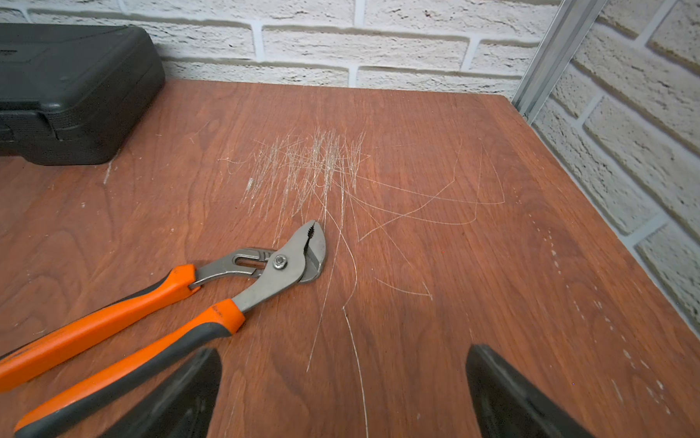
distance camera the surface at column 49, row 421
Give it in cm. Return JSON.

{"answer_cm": 12.2}

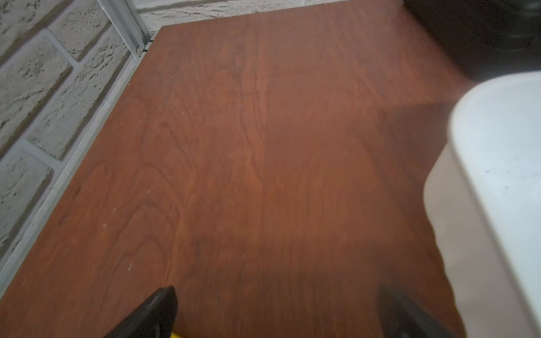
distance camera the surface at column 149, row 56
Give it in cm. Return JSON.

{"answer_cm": 39.8}

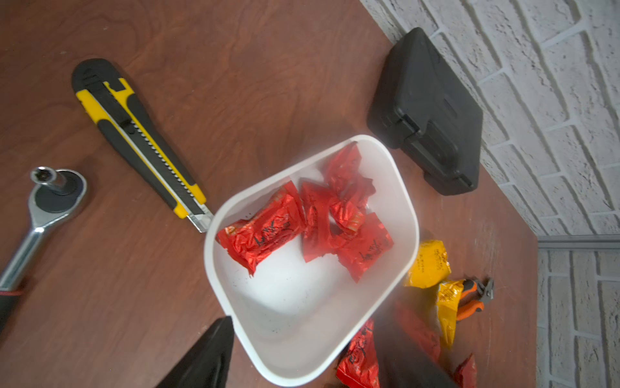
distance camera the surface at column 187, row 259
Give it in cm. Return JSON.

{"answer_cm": 21.2}

